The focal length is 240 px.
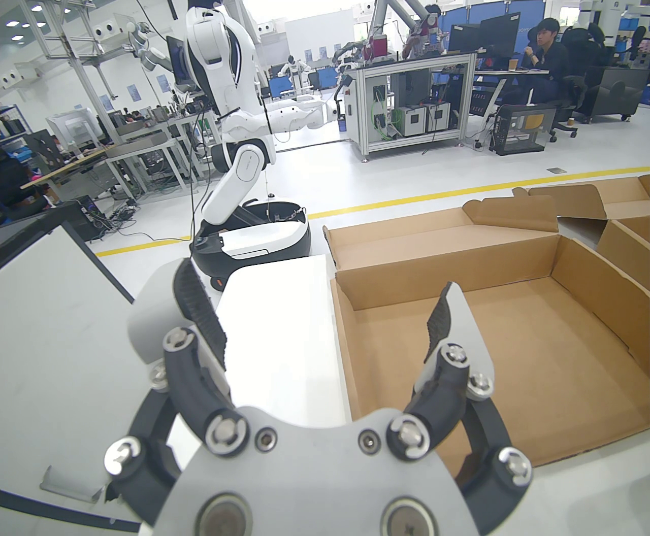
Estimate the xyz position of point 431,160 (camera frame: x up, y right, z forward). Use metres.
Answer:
(1.187, 1.233, 2.563)

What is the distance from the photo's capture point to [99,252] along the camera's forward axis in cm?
238.1

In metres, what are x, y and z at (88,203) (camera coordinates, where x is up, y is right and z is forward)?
(0.763, -2.561, 2.578)

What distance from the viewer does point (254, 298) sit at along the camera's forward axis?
40.6cm

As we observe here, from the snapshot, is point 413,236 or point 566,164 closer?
point 413,236

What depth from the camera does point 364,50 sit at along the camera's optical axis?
2.534 m

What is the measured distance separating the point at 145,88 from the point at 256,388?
18.666ft

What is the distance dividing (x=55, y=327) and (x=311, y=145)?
391.8 centimetres

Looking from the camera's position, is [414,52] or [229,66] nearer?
[229,66]

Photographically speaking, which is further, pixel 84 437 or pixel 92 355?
pixel 92 355

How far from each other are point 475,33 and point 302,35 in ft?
10.012

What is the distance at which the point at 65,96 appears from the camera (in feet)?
11.520

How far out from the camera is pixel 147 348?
0.263 ft

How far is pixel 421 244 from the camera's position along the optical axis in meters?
0.390

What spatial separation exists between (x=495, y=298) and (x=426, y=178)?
2.307 m

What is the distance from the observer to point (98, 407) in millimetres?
391

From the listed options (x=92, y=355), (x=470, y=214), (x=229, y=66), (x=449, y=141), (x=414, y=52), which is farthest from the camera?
(x=449, y=141)

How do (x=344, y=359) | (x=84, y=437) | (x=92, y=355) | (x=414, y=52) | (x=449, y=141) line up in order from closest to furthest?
1. (x=344, y=359)
2. (x=84, y=437)
3. (x=92, y=355)
4. (x=414, y=52)
5. (x=449, y=141)

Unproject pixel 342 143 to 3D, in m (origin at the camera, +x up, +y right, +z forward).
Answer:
(1.875, 0.375, 3.527)

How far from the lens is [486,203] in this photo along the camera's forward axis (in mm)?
454

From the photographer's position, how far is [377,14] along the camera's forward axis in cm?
238.4

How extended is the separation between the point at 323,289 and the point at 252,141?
1.058m

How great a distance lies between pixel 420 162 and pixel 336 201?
1127 mm
